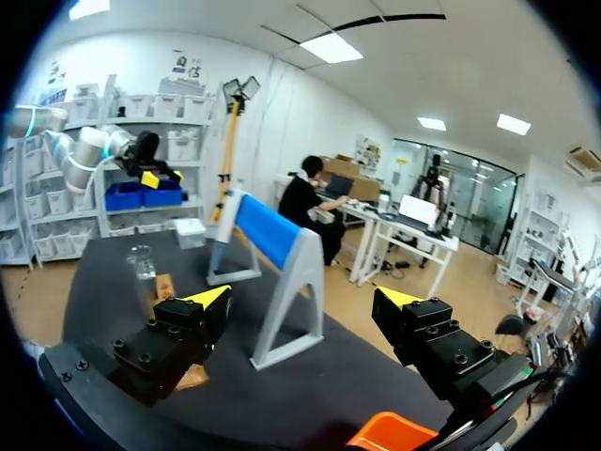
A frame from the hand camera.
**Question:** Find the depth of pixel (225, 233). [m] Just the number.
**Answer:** 0.41

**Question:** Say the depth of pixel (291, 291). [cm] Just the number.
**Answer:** 26

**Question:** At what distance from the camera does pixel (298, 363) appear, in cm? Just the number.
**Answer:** 32

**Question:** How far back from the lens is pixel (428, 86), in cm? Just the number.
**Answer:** 205

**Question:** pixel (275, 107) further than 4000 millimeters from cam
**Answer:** no

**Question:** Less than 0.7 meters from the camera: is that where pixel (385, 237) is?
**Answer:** no

